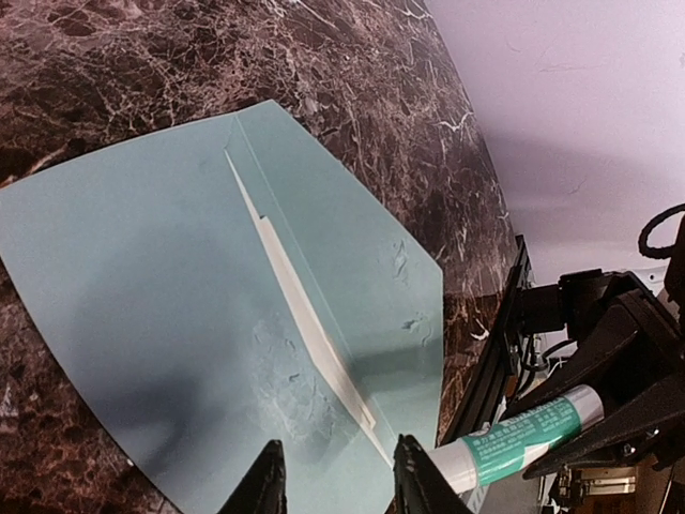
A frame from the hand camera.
Input: Quick check: fingertips to the white-and-green glue stick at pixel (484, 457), along the approach axis, how far (mm)?
Output: 14 mm
Input: In the gripper's camera frame: up or down to point at the white-and-green glue stick?
A) up
B) down
Output: B
Input: How far to the left or right of where the gripper is pointing is the white-and-green glue stick?
A) 54 mm to the right
B) 54 mm to the left
Output: A
